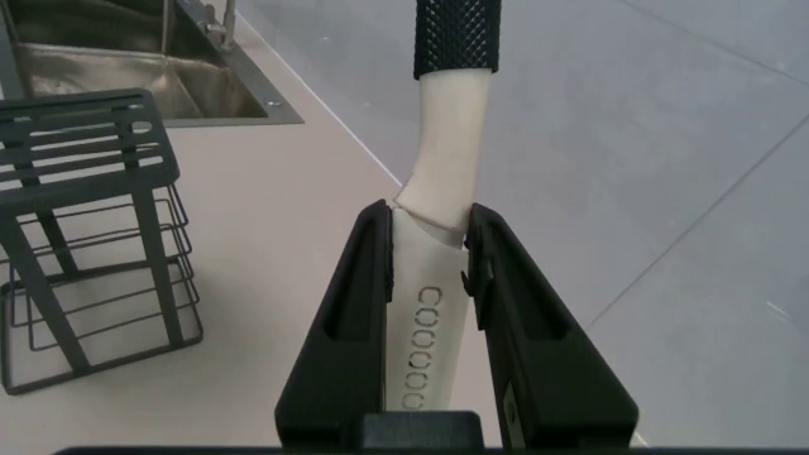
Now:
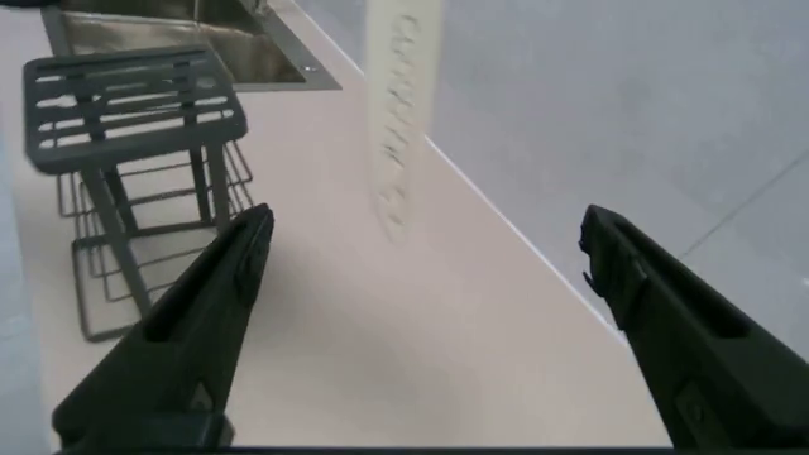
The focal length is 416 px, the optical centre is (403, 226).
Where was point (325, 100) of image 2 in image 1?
[289, 134]
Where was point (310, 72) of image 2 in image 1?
[273, 107]
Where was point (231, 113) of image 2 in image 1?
[162, 159]
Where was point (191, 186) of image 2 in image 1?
[135, 226]
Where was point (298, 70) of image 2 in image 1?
[261, 104]
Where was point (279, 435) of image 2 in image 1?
out of view
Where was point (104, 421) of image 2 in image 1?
on the gripper
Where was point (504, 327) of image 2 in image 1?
[459, 366]
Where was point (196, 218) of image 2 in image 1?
[142, 257]
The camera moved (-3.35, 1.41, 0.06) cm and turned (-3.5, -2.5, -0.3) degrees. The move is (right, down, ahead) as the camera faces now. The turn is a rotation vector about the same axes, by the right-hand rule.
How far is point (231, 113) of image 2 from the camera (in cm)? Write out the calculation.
In image 1: (162, 159)
Lens distortion: small
Without the rotation = (162, 159) rotated by (3.5, 2.5, 0.3) degrees = (183, 133)
Disparity in x = 183 − 231 = -48 px
Pixels from centre = 183 − 403 = -220 px
Depth = (focal length × move right − pixels from centre × move ahead) / disparity = (416 × (-3.35) − (-220) × 0.06) / (-48) = (-1393.6 − (-13.2)) / (-48) = -1380.4 / (-48) = 28.8 cm
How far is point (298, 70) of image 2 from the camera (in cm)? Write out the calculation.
In image 1: (261, 104)
Lens distortion: small
Without the rotation = (261, 104) rotated by (3.5, 2.5, 0.3) degrees = (279, 77)
Disparity in x = 279 − 298 = -19 px
Pixels from centre = 279 − 403 = -124 px
Depth = (focal length × move right − pixels from centre × move ahead) / disparity = (416 × (-3.35) − (-124) × 0.06) / (-19) = (-1393.6 − (-7.44)) / (-19) = -1386.16 / (-19) = 73.0 cm
